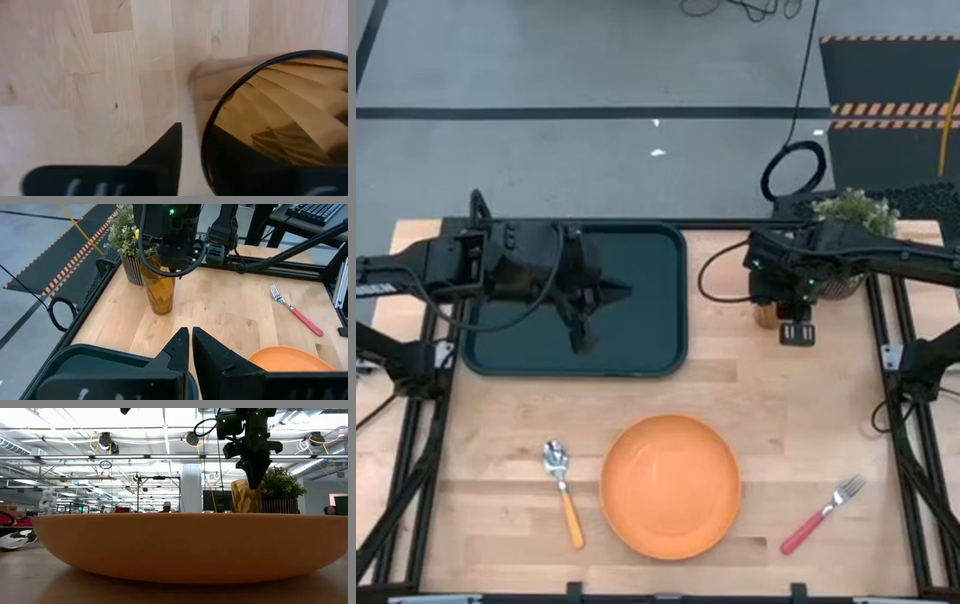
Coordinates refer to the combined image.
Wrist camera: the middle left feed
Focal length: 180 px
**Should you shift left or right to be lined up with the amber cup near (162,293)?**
Left

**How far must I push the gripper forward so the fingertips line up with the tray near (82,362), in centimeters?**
25.1 cm

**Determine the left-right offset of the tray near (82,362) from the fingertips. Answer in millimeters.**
237 mm to the left

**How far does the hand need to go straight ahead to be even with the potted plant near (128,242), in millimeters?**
382 mm

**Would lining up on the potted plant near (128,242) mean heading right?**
No

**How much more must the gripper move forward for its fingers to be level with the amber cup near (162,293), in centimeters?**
32.8 cm

